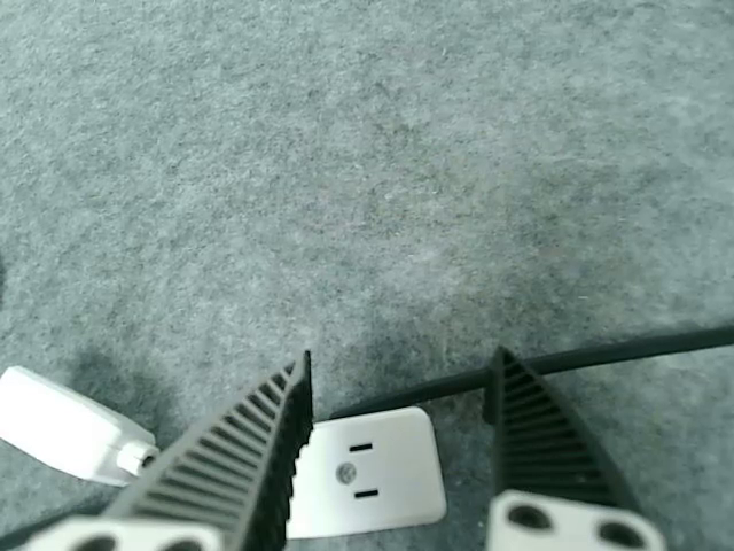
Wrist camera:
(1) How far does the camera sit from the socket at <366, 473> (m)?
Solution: 0.141
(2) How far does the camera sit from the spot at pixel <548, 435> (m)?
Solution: 0.098
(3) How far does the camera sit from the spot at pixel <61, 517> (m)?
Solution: 0.183
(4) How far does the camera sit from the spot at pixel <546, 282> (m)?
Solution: 0.174
